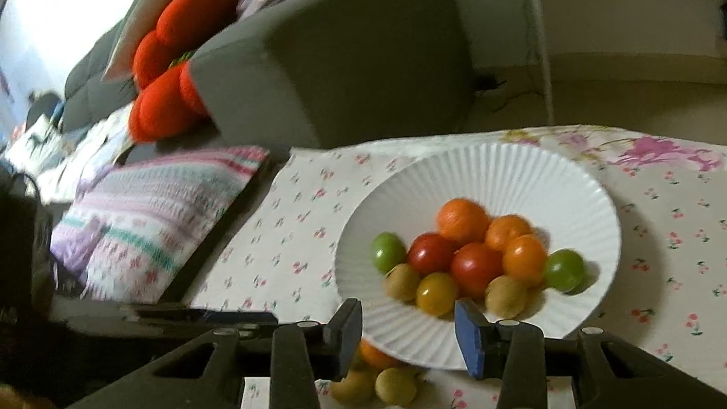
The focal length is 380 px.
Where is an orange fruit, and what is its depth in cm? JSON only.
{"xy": [463, 222], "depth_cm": 28.4}
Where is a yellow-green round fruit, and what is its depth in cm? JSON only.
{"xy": [395, 387], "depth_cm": 22.9}
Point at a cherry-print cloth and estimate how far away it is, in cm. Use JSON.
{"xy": [717, 290], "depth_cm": 21.6}
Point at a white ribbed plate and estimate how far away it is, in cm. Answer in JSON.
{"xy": [526, 181], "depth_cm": 31.3}
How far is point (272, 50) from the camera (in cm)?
39.7
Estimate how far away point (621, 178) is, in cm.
32.7
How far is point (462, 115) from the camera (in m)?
1.03
